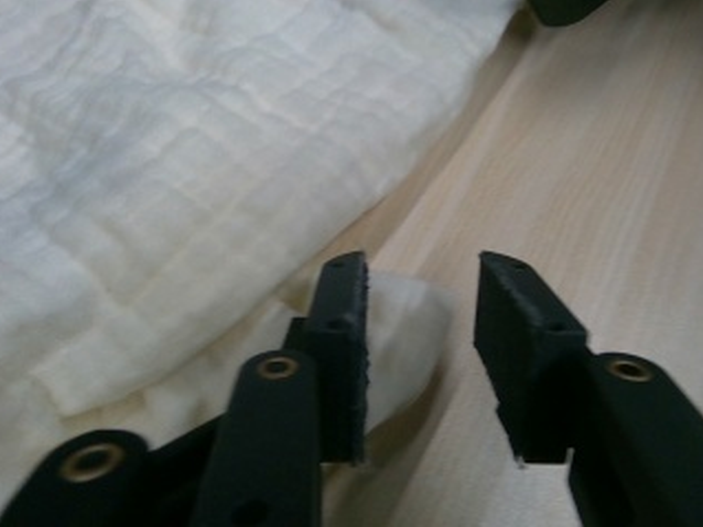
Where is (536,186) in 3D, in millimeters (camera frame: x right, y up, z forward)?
(57, 24, 144)

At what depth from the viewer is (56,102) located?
0.490ft

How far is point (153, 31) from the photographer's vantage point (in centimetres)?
16.6

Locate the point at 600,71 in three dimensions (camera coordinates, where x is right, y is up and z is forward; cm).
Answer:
(9.2, 7.1, 16.9)

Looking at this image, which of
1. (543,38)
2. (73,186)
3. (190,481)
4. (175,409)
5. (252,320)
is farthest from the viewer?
(543,38)

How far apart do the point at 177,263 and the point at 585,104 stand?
0.466ft

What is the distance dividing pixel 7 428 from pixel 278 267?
0.223ft

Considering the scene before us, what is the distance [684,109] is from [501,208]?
0.287ft

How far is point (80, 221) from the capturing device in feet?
0.430

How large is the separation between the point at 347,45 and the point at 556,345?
0.439 ft

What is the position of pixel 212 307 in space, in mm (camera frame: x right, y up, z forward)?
(-34, -11, 121)

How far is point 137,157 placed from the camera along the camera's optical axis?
0.464ft

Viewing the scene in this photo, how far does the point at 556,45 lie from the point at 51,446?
199 mm

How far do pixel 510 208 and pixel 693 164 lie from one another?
7.0 cm

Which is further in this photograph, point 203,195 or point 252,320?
point 203,195

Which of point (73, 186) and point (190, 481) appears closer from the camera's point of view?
point (190, 481)

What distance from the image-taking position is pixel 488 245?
0.133 meters

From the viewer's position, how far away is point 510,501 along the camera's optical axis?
10.4 centimetres

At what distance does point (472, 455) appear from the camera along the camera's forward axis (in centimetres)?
10.8

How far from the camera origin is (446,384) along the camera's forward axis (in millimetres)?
115

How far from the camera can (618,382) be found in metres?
0.065

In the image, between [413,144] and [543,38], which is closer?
[413,144]

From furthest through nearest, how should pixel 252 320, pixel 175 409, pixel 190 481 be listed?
pixel 252 320, pixel 175 409, pixel 190 481
